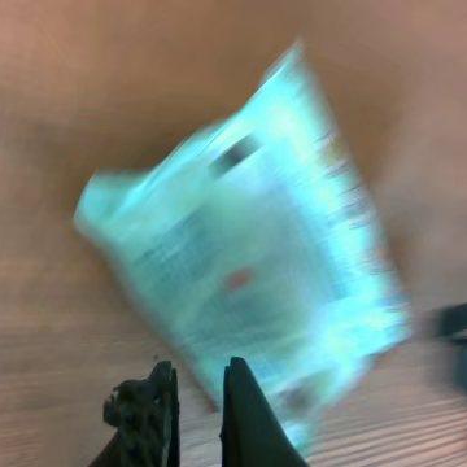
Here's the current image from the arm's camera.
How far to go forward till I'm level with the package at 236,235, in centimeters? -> 4.1 cm ahead.
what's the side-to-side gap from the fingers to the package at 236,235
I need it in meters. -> About 0.010 m right.
